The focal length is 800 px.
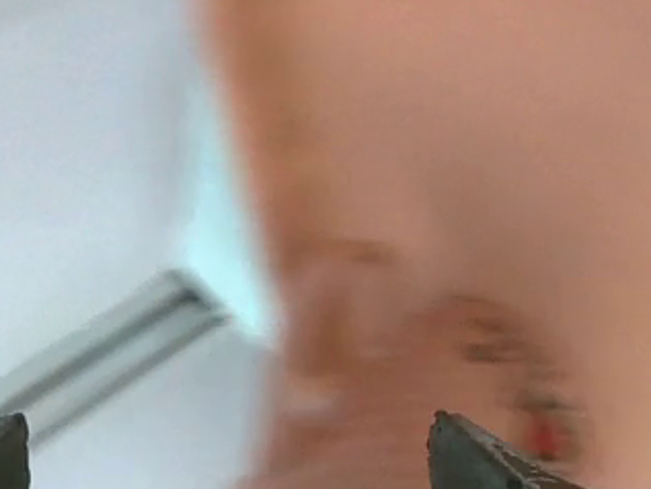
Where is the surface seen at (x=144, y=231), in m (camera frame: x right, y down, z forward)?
(-0.086, -0.006, 0.375)

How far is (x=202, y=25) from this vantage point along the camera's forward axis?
214 millimetres

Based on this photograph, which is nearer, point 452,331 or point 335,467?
point 335,467

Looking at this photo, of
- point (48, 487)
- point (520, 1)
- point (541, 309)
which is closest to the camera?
point (520, 1)

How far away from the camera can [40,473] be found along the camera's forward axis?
1.207 feet

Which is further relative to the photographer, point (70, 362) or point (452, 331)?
point (70, 362)

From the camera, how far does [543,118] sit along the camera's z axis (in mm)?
180

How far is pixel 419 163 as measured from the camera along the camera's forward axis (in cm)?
21.1

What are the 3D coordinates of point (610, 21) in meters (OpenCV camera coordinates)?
(0.053, -0.041, 0.161)

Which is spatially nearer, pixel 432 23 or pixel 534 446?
pixel 432 23

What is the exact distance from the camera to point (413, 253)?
0.228 meters

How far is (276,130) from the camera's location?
23.5cm

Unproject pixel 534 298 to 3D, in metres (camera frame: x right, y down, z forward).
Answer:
(0.052, 0.014, 0.206)

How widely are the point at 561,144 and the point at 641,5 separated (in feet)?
0.110

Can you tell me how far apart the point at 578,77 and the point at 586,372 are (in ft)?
0.248

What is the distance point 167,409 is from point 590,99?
29.5 cm

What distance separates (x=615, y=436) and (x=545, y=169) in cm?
7.4

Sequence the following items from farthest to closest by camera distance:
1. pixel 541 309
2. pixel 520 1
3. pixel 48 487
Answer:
pixel 48 487 > pixel 541 309 > pixel 520 1

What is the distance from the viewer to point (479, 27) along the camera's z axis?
0.181 metres

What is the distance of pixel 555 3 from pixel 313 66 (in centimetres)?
7.3

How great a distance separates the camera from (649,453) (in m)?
0.203

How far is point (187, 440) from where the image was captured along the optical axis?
15.69 inches
